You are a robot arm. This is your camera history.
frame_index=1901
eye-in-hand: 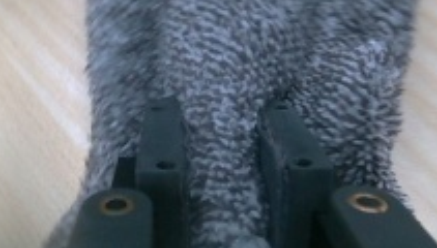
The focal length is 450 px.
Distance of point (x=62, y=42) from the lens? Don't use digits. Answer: fifteen centimetres
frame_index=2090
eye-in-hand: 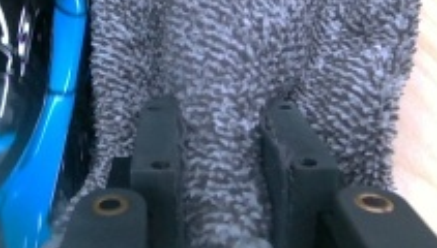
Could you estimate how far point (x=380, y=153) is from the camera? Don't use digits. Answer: nine centimetres
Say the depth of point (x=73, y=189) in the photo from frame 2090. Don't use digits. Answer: nine centimetres
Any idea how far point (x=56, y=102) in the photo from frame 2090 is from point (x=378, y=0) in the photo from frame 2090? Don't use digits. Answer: seven centimetres
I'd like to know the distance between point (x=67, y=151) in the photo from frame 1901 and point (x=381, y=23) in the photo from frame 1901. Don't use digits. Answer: nine centimetres
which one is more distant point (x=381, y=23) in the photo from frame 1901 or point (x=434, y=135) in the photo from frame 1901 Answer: point (x=434, y=135) in the photo from frame 1901
